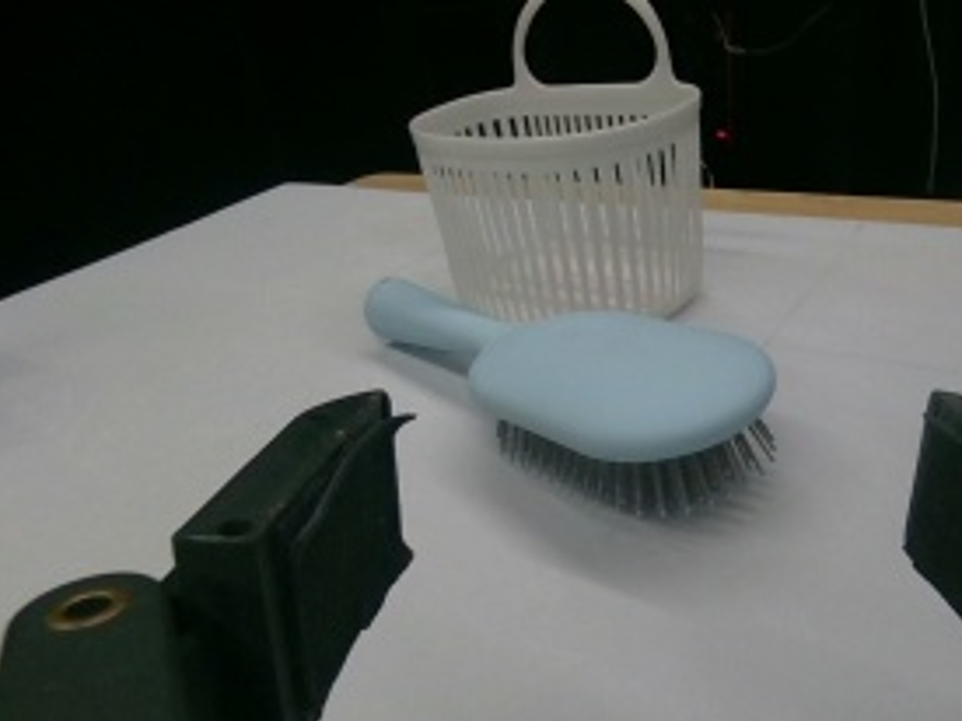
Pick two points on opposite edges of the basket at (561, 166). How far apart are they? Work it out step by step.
Real span: about 12.0 cm
Edges: (422, 163), (698, 156)
Span in the image = sqrt((698 - 422)^2 + (163 - 156)^2) = 276 px
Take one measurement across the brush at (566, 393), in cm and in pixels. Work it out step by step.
Real span: about 6.0 cm
Edges: (553, 477), (580, 312)
Span in the image = sqrt((580 - 553)^2 + (477 - 312)^2) = 167 px
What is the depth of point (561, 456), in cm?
27.6
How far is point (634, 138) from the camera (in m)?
0.294
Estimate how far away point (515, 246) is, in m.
0.329
